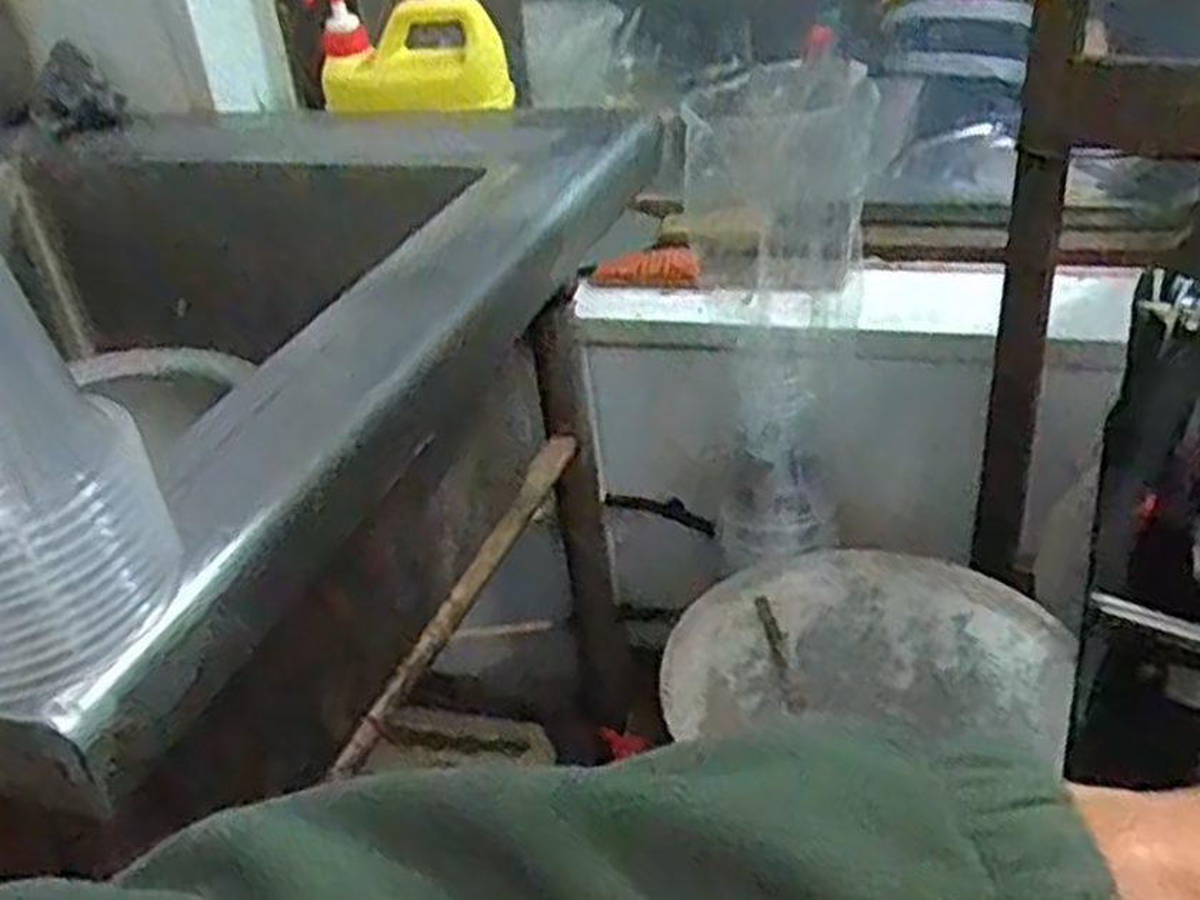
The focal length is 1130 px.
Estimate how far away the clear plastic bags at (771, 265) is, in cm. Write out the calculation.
Edges: (780, 62), (780, 556)
Physical size ≈ 37.5 cm
Size in the image = 556 - 62 = 494 px
Distance from the camera = focal length · physical size / size in the image = 1130 · 37.5 / 494 = 85.8 cm
